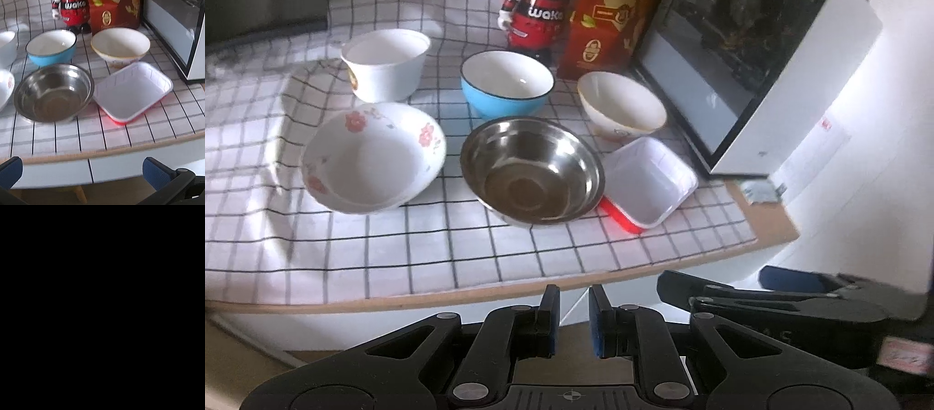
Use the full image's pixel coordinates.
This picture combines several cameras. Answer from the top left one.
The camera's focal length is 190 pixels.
Distance of the checked cloth at (54, 138) from the lens, in centimetres? No need to be exact.
Its depth is about 37 cm.
Not the length, the width: how wide is the steel bowl at (54, 93), in centimetres? No need to be exact.
18 cm or so.
What's the straight distance from the panda robot toy at (71, 2) over to the checked cloth at (54, 138), in centimetres? No need to be exact.
~41 cm
What is the depth value of the panda robot toy at (71, 2), in centimetres? No need to be exact.
Looks like 49 cm.
